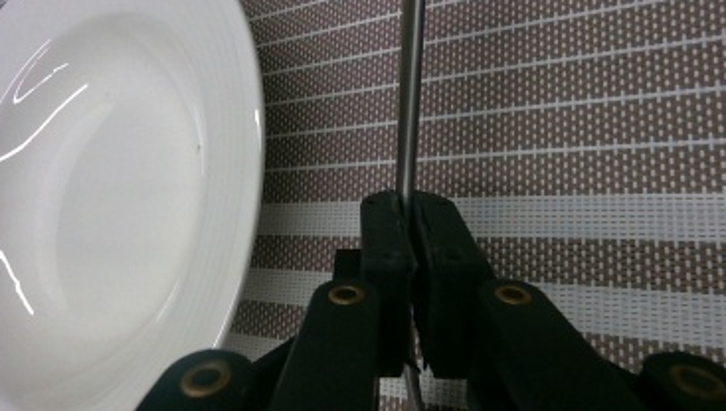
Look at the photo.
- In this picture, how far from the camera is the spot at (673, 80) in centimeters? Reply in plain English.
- Along the camera's viewing axis, the spot at (673, 80) is 10.3 centimeters out.
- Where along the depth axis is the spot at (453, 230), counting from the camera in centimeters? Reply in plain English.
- From the viewpoint of this photo, the spot at (453, 230) is 8.3 centimeters away.
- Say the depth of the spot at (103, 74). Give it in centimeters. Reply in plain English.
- By my estimate, the spot at (103, 74) is 18.9 centimeters from the camera.
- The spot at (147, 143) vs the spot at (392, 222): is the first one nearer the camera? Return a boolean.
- false
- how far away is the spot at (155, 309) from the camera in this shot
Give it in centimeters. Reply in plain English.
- The spot at (155, 309) is at a depth of 15.7 centimeters.
